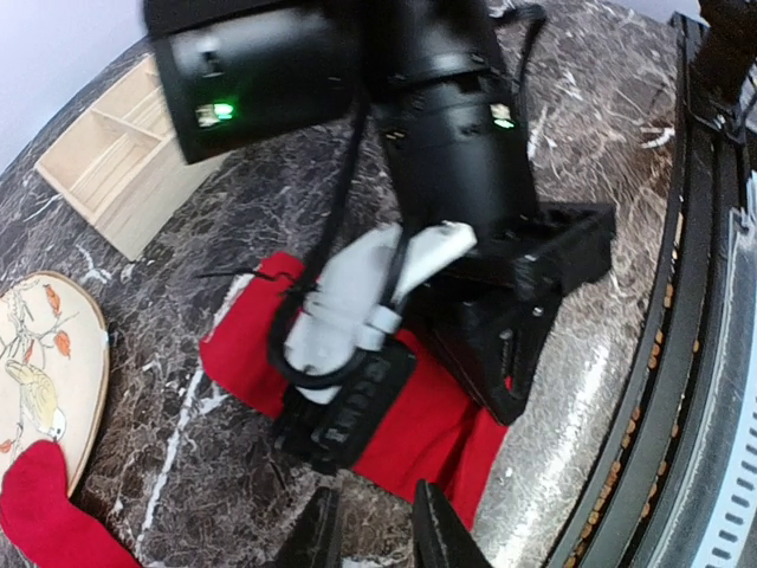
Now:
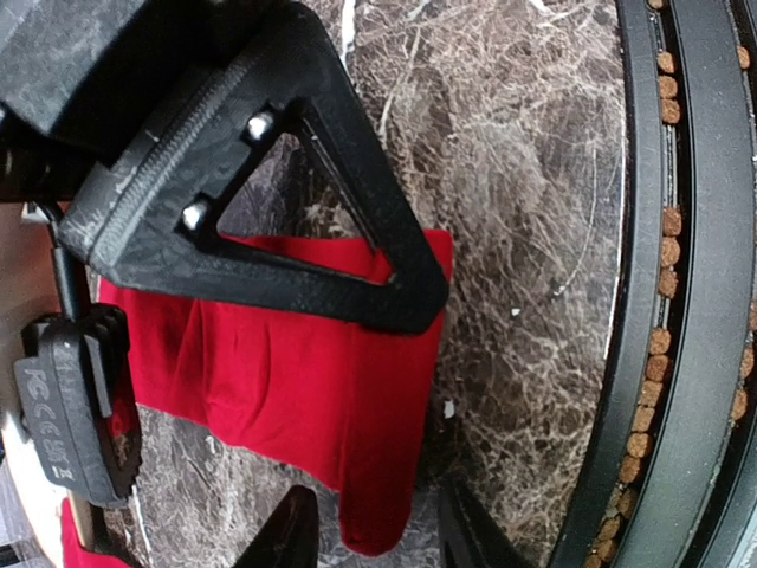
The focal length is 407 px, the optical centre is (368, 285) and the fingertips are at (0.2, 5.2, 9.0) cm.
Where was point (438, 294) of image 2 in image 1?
[519, 412]
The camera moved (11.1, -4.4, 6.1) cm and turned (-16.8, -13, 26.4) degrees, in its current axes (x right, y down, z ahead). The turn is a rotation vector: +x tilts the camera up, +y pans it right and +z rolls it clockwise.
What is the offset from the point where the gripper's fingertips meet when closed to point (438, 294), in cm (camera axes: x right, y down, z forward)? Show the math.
Match in image 1: (519, 412)
Lens distortion: too large to triangulate
Depth ≈ 10.3 cm
Right of the camera = (x - centre x) * depth / focal length = (438 - 368) * 10.3 / 407 = 1.8 cm
Down from the camera = (y - centre y) * depth / focal length = (294 - 285) * 10.3 / 407 = 0.2 cm
Offset = (right, down, depth) - fingertips = (1.8, 0.2, 10.3) - (0.2, 5.2, 9.0) = (1.6, -5.0, 1.3) cm
Is that point where the fingertips would close? no
